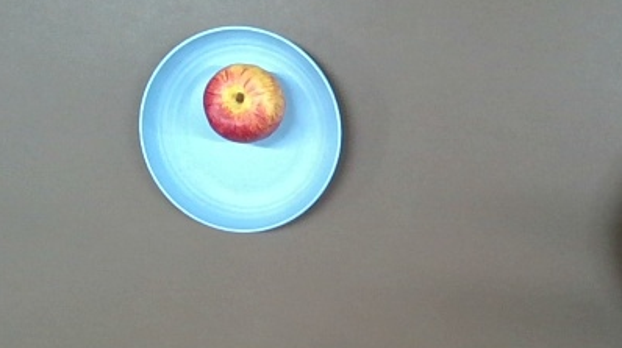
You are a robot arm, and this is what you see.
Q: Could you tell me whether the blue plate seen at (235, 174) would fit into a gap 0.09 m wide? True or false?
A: False
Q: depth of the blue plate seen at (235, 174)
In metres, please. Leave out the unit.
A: 0.606
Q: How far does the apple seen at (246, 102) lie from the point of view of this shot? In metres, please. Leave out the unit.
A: 0.539
